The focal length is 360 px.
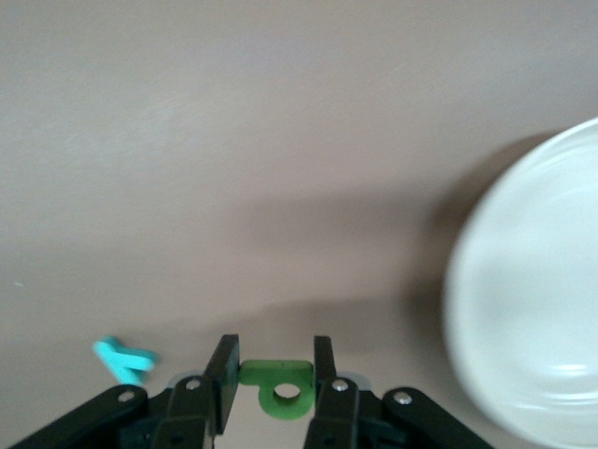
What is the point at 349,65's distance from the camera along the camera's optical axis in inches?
7.79

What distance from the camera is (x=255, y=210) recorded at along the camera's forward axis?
8.24 inches

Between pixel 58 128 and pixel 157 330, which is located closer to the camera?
pixel 58 128

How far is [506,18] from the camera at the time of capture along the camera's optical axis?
0.20 meters

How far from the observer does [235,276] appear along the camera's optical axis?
0.21 metres

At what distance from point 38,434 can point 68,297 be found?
13.7 centimetres

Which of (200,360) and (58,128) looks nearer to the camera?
(58,128)

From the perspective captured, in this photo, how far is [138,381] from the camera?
220 mm

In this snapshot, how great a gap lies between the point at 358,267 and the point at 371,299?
2.2 centimetres

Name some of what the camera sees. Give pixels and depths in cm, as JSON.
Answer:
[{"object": "beige plate", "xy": [523, 309], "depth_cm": 22.1}]

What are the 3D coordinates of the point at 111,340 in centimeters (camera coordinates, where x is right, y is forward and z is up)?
(-11.4, 21.6, -6.9)

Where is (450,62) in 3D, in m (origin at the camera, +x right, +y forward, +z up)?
(0.083, 0.199, 0.091)

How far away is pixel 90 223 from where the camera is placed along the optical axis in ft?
0.68

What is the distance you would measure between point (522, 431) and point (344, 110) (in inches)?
8.72

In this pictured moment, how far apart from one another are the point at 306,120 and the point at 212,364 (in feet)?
0.44

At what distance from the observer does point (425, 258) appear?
0.22 m

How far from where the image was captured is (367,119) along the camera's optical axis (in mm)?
203
